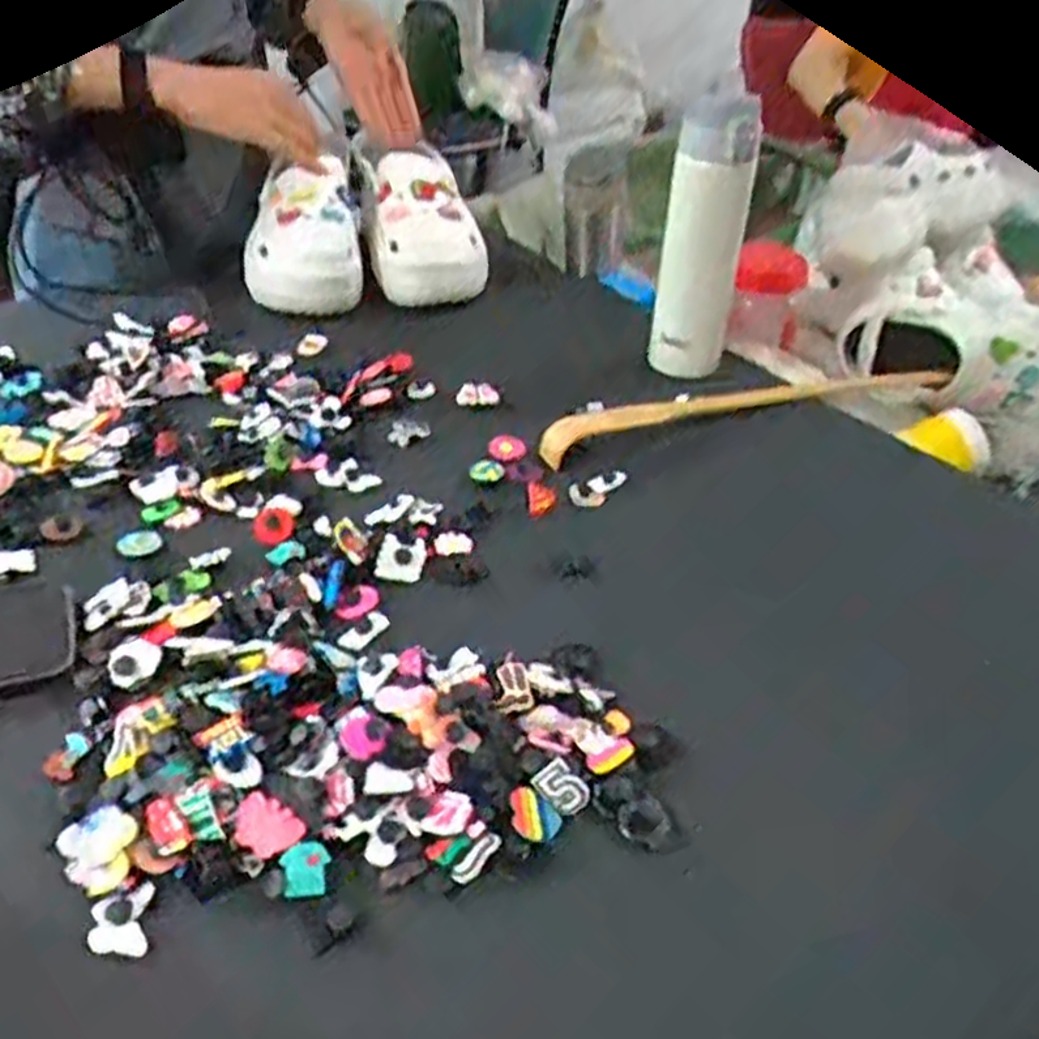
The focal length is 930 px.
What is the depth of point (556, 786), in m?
0.447
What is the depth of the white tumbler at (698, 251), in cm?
79.0
